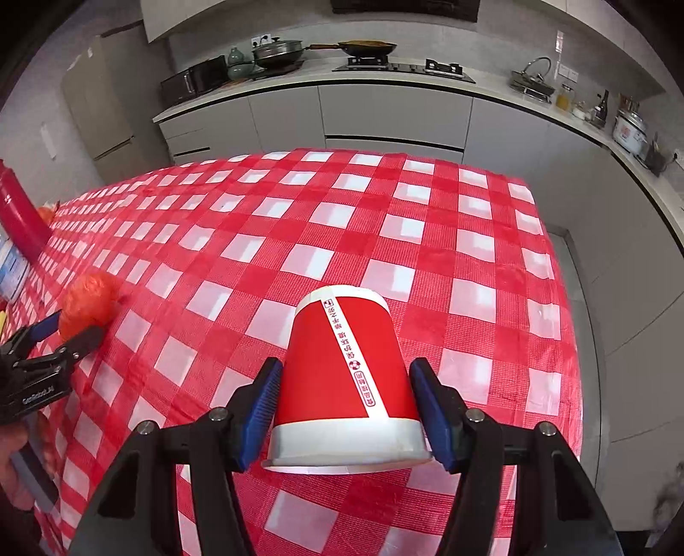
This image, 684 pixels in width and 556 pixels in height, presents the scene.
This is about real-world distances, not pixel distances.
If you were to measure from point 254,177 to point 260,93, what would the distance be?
4.243 feet

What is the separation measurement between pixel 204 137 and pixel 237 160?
1581 millimetres

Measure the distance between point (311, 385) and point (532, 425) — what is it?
137 mm

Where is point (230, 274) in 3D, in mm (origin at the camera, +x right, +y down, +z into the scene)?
(-92, -16, 198)

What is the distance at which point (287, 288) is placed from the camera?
0.185m

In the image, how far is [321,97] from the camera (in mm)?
1066

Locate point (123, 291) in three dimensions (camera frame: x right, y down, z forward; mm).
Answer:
(-228, -3, 201)

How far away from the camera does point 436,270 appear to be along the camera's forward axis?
0.604 ft

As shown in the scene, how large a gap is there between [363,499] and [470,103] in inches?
55.56

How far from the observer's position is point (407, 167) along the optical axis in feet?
0.873

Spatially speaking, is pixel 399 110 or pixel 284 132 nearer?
pixel 399 110

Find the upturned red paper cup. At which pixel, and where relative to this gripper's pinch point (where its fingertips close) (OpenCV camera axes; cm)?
(346, 381), offset (0.0, -0.7, -4.2)

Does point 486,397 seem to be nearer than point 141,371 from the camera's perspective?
Yes

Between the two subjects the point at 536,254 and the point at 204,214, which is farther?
the point at 204,214

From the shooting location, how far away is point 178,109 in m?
1.181

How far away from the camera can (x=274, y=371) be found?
99mm

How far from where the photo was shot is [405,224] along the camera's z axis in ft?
0.699

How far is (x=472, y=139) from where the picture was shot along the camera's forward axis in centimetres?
106.0
